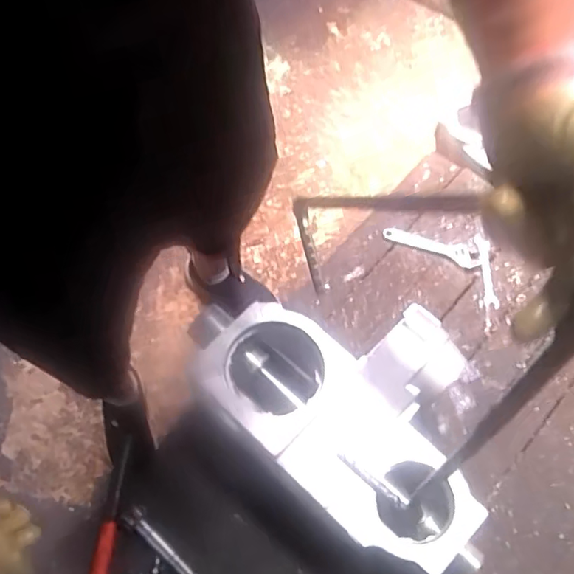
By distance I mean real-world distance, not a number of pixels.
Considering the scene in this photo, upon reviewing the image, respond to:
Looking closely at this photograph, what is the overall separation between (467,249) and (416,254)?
97mm

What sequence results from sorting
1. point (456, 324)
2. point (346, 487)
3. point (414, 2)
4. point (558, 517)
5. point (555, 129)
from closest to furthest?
point (555, 129) → point (346, 487) → point (558, 517) → point (456, 324) → point (414, 2)

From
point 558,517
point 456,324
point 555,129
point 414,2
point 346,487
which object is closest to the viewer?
point 555,129

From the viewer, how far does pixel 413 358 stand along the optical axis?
82.4cm

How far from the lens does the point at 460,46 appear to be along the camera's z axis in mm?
1649

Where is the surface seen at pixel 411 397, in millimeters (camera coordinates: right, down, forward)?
(183, 168, 846)

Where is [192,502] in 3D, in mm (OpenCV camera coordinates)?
(-162, 370, 921)

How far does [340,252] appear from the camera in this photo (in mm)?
1150

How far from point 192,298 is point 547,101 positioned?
1.128 metres

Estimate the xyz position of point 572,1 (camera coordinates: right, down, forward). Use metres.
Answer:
(0.150, -0.148, 0.337)

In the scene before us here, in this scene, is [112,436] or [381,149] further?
[381,149]

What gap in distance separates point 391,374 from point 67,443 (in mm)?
787

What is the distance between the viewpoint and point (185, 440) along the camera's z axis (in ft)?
3.176

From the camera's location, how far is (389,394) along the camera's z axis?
0.864m

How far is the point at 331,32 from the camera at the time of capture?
1710mm

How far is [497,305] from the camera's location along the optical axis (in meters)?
1.107

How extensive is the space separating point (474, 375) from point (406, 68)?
0.967 metres

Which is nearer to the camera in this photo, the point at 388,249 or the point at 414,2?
the point at 388,249

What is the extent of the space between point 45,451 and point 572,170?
1.215 m

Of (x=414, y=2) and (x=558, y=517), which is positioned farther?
(x=414, y=2)

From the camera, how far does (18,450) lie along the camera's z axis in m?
1.199

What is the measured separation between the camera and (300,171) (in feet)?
5.065

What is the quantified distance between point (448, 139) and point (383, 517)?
812mm
